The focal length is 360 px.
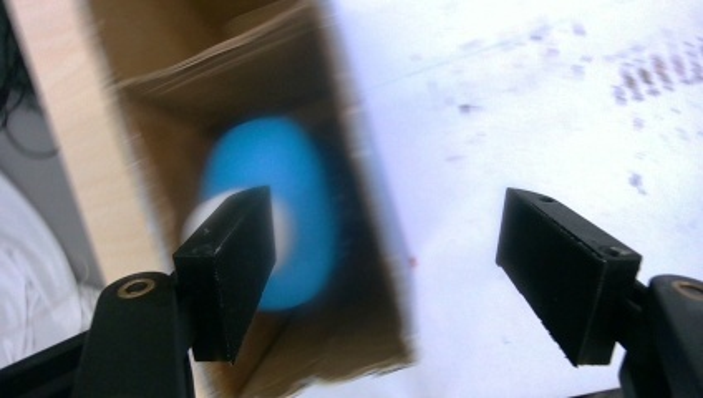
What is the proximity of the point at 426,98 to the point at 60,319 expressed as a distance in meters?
1.317

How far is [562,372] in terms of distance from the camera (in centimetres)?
30.0

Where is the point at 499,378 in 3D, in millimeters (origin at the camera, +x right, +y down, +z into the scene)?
(127, 154, 307)

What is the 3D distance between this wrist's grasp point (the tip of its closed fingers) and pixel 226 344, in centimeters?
5.7

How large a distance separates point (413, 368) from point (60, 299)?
1230 millimetres

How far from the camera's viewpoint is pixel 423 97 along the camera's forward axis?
11.63 inches

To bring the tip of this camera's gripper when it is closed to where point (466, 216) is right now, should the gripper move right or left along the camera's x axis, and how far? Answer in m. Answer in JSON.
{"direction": "right", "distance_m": 0.086}

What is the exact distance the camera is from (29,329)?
1103mm

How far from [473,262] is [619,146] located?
0.477 feet

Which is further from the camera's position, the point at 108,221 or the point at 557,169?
the point at 108,221

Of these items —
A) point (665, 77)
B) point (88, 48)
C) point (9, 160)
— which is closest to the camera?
point (665, 77)

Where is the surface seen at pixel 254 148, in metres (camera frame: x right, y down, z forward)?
(-0.045, -0.024, 0.167)

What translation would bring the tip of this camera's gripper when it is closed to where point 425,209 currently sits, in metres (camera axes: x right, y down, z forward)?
(0.052, 0.001, 0.189)

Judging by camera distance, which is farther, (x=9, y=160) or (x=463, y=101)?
(x=9, y=160)

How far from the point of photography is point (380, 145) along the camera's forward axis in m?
0.302

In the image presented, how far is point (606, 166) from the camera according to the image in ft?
0.928

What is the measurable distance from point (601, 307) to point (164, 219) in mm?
165

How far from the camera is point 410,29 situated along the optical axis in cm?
29.2

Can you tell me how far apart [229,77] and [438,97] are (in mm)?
181

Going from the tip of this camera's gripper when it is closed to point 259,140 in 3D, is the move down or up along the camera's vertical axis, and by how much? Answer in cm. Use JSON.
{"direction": "up", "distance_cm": 3.5}

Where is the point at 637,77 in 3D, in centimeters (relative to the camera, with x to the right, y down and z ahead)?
(22.0, -9.4, 27.5)

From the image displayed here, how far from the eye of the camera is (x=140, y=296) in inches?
2.59

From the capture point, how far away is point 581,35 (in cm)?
27.7

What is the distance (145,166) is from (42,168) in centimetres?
134.0

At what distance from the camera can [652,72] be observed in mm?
273

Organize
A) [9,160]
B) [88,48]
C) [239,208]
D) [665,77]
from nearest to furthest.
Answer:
1. [239,208]
2. [665,77]
3. [88,48]
4. [9,160]

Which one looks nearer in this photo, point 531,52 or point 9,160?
point 531,52
